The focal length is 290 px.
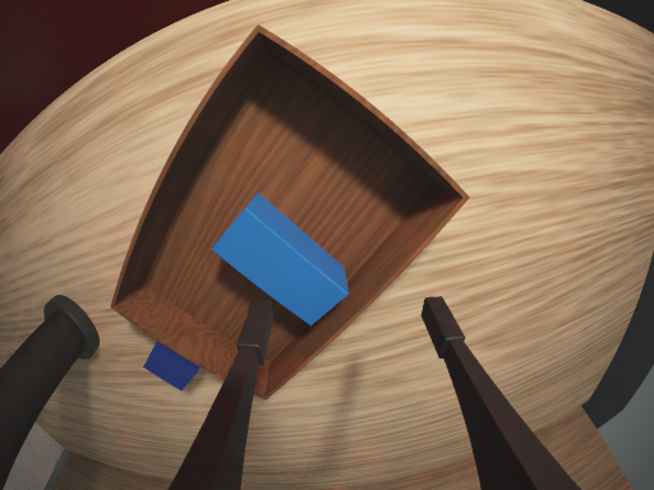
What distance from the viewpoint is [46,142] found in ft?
0.558

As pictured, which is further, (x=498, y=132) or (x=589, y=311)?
(x=589, y=311)

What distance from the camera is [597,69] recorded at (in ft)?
0.506

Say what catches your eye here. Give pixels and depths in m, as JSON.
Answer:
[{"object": "tray", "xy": [300, 176], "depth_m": 0.197}, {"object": "block", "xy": [282, 260], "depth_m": 0.177}]

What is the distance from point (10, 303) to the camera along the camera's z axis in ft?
0.808

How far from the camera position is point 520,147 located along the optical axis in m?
0.192

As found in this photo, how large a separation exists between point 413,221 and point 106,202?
25.8 centimetres

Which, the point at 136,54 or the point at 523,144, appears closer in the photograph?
the point at 136,54

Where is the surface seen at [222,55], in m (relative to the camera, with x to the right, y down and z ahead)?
(-0.074, -0.134, 0.162)

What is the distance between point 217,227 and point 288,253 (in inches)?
2.84

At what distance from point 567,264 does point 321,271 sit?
0.278m

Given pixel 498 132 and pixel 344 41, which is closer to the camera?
pixel 344 41

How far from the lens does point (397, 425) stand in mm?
332

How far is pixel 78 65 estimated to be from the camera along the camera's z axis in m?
0.397

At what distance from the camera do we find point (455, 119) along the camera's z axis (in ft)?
0.605

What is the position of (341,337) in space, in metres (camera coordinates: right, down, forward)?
(0.014, 0.087, 0.260)

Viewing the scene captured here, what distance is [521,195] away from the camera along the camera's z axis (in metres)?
0.208

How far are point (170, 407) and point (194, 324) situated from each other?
7.73 inches
